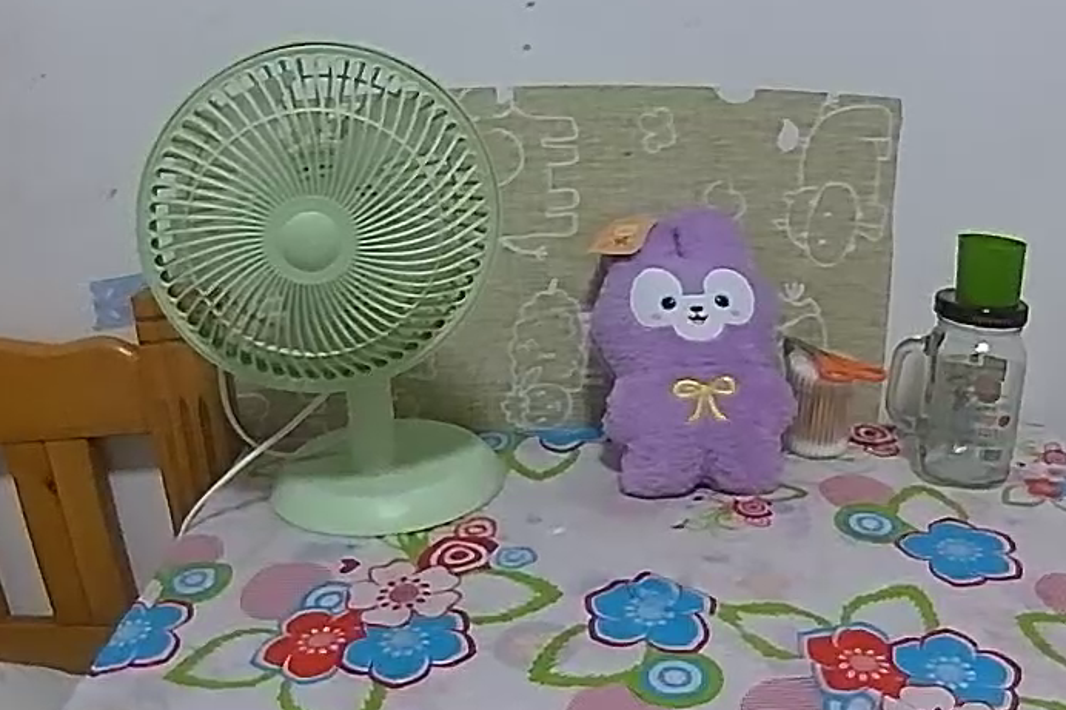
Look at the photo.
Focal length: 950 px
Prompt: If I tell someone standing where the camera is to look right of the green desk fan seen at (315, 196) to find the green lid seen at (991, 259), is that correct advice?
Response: Yes

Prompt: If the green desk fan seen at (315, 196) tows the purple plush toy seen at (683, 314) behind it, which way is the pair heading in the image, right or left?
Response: Left

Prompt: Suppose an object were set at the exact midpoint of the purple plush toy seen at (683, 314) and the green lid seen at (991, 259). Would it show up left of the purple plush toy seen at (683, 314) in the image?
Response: No

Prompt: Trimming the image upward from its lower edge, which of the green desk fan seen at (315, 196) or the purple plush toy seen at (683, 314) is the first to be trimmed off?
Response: The purple plush toy

